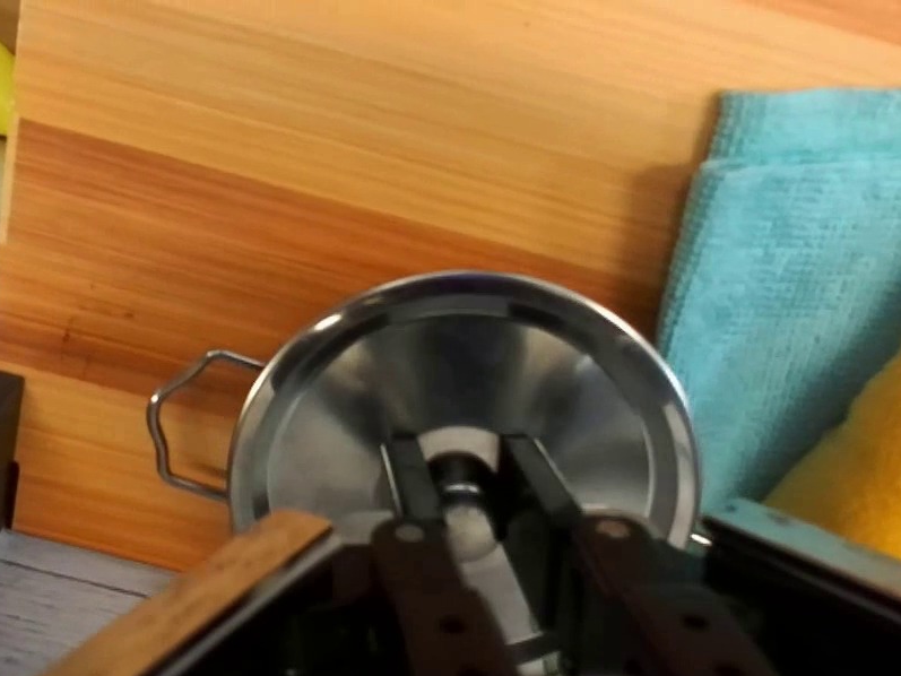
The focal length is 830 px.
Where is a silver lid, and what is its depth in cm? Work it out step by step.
Position in the image: (460, 357)
Edge pixels: (249, 396), (686, 412)
Size in the image = sqrt((686 - 249)**2 + (412 - 396)**2) = 437 px
Physical size ~ 8.8 cm
Depth = focal length * physical size / size in the image = 830 * 8.8 / 437 = 16.7 cm
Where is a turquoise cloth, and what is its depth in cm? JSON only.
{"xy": [857, 182], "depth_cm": 17.4}
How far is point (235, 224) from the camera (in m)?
0.20
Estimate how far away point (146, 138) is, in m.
0.19
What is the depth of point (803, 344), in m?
0.19
